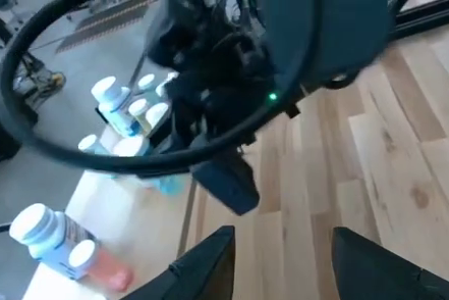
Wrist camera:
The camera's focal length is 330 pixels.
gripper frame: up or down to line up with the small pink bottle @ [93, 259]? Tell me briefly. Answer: You'd move down.
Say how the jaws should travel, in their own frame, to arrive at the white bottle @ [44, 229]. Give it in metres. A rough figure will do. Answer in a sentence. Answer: It's 0.22 meters left, 0.09 meters down and 0.18 meters forward in the gripper's frame.
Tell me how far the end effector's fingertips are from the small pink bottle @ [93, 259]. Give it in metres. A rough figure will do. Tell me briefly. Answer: 0.25 meters from the fingertips.
